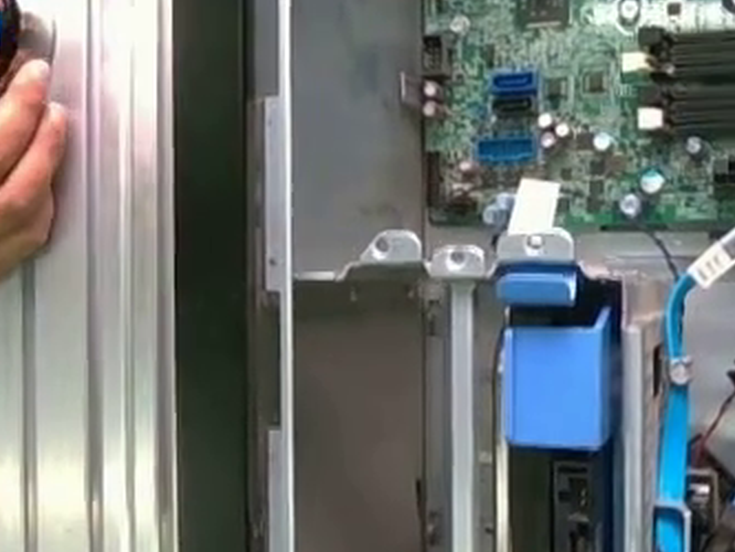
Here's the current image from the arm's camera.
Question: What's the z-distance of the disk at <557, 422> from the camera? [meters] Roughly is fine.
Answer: 0.19

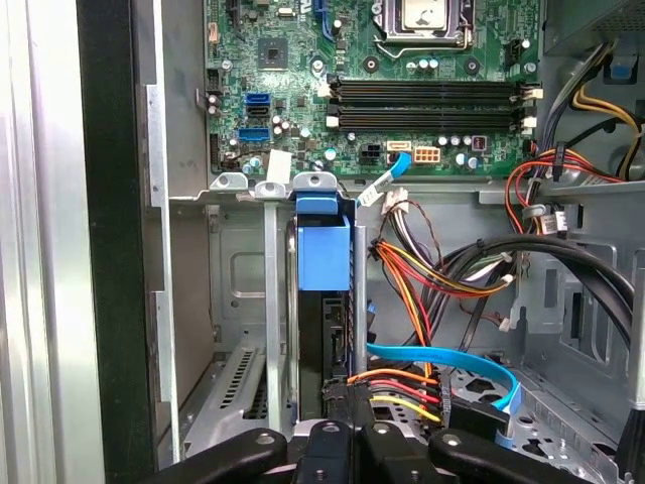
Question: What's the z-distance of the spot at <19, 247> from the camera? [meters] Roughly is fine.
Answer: 0.32

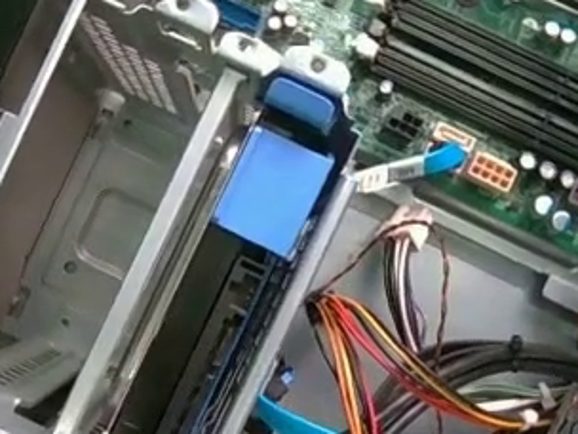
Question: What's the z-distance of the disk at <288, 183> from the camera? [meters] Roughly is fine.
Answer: 0.19

